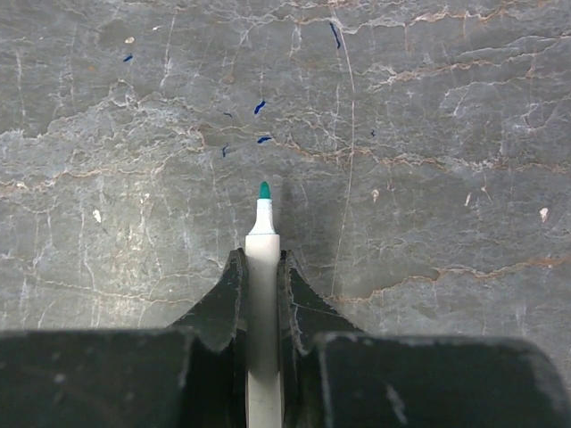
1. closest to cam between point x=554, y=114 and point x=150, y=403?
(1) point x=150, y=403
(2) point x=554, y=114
1
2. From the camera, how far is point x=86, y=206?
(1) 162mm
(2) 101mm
1
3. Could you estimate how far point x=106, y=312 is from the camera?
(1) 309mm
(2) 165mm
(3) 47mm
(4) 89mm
2
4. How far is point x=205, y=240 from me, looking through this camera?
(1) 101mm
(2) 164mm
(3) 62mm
2
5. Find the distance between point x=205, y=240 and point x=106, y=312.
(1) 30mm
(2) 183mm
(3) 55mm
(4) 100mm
3
